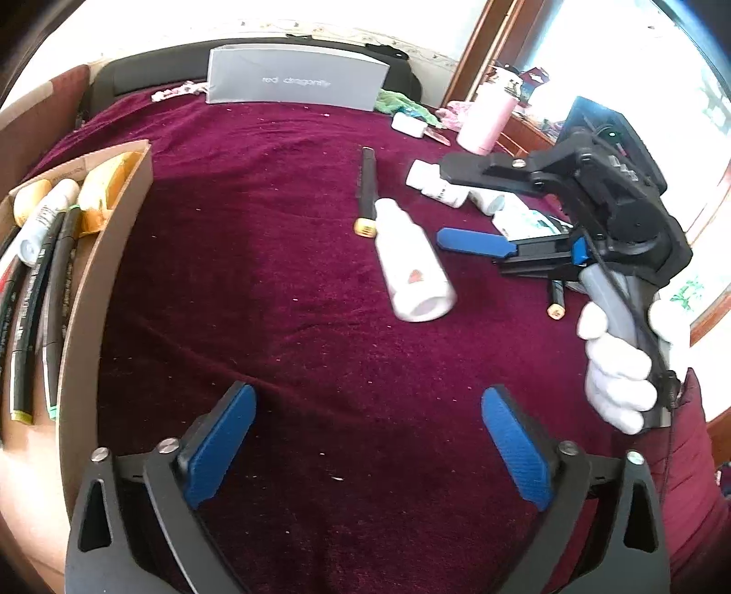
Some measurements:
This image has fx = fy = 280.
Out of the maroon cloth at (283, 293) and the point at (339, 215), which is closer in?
The maroon cloth at (283, 293)

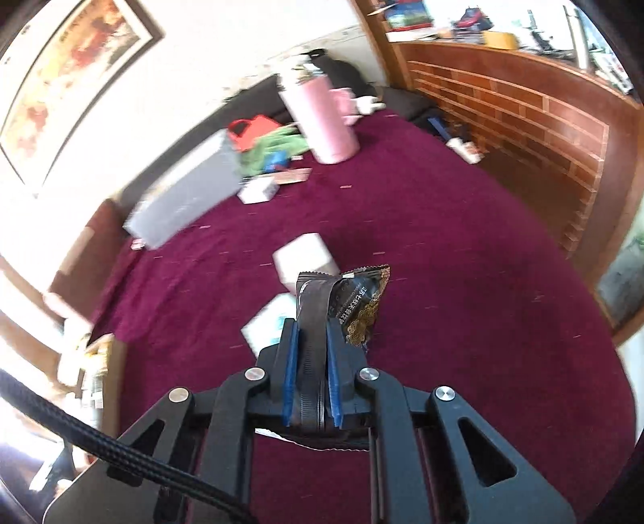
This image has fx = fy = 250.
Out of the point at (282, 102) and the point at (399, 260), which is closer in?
The point at (399, 260)

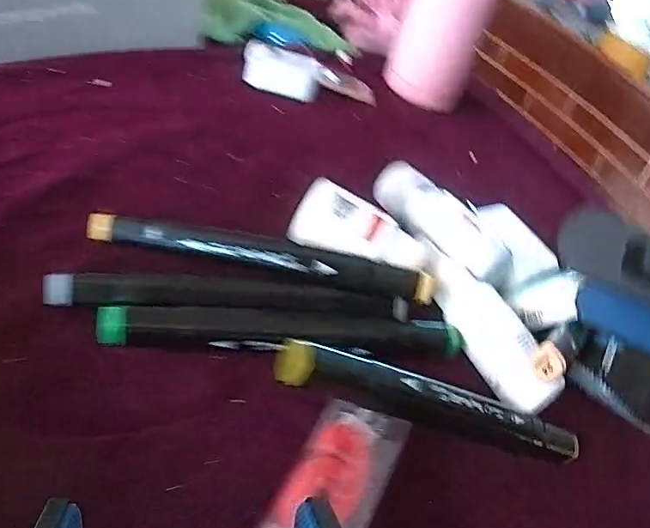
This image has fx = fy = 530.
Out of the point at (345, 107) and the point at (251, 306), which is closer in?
The point at (251, 306)

